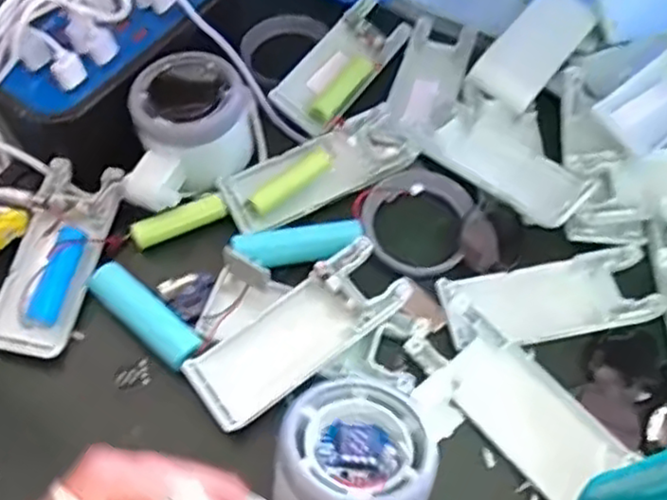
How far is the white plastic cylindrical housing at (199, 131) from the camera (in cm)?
36.8
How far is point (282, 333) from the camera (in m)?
0.314
